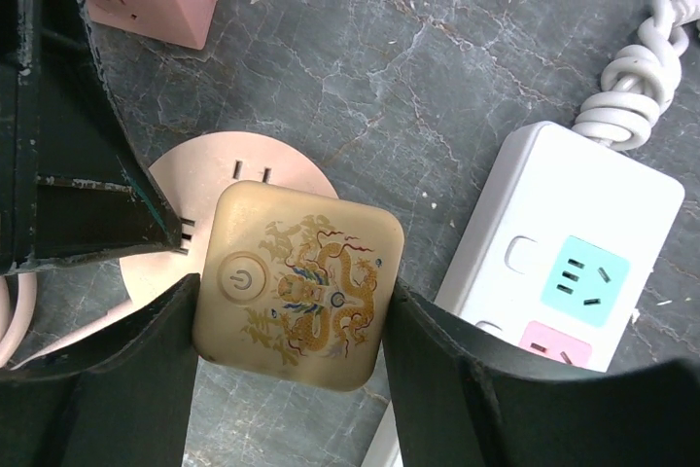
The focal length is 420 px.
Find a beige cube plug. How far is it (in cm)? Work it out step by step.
Position in the image: (305, 248)
Edge pixels: (206, 266), (387, 305)
Span in the image = √((387 − 206)² + (305 − 266)²) = 185 px
True span ≈ 5.3 cm
Depth = focal length × true span / span in the image = 420 × 5.3 / 185 = 12.0 cm
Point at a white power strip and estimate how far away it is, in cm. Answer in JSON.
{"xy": [577, 208], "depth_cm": 18.7}
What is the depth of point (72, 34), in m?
0.115
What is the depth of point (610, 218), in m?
0.188
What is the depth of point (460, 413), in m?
0.075
